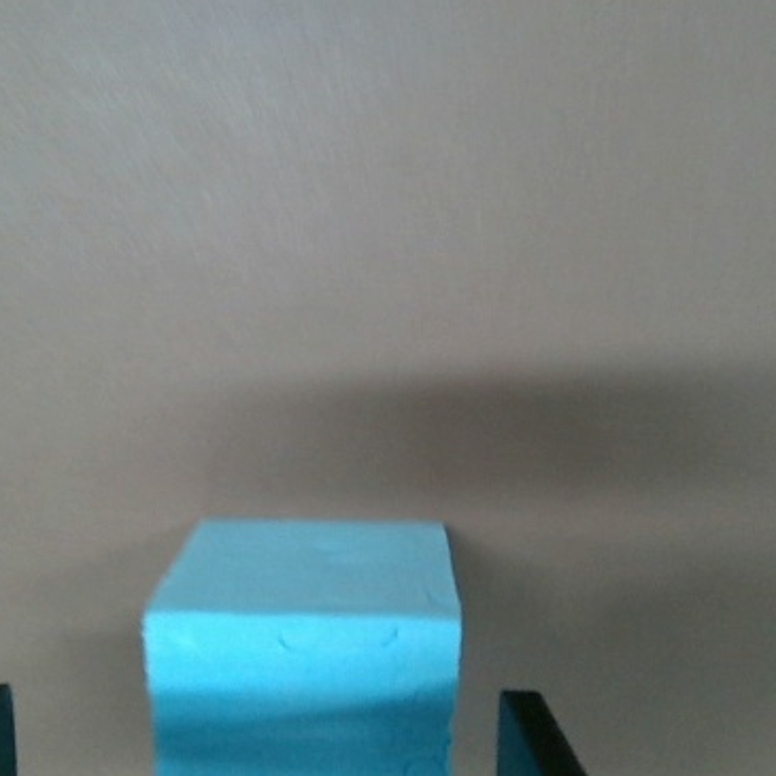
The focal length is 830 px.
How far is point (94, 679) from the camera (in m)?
0.23
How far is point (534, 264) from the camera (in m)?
0.20
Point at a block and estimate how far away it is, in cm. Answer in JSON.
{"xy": [300, 638], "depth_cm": 15.8}
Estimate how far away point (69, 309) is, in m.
0.21
